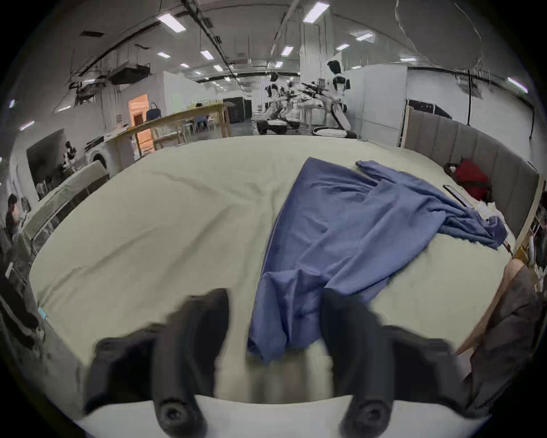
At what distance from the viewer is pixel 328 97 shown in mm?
1800

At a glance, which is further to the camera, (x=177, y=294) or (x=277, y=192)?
(x=277, y=192)

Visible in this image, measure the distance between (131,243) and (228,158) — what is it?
1.367 ft

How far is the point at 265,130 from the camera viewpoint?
330.0cm

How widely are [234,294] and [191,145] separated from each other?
104.2 cm

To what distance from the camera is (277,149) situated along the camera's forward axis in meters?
0.605

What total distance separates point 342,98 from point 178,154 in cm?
235.8

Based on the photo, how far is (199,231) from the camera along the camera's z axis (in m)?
0.217

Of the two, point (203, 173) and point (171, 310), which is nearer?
point (171, 310)

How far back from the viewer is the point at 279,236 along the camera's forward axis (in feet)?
0.672

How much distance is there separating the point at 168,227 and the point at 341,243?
25.7 centimetres

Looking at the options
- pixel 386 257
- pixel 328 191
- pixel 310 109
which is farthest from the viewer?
pixel 310 109

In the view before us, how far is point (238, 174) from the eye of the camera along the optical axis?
38.4 cm

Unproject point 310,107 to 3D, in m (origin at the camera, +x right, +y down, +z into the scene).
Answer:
(0.897, -2.734, 3.289)

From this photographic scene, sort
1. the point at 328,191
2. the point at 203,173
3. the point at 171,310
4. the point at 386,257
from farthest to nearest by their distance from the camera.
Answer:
the point at 203,173 > the point at 328,191 > the point at 386,257 > the point at 171,310

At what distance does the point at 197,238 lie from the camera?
0.676 feet

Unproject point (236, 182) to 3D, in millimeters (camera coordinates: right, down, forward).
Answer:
(-82, -82, 346)

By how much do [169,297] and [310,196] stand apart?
255mm

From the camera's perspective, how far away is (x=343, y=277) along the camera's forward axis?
0.492 ft

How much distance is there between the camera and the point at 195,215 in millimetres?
250

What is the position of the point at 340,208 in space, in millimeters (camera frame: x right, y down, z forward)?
(108, -18, 248)

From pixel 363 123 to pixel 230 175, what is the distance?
135.90 inches

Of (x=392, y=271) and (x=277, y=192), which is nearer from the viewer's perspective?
(x=392, y=271)
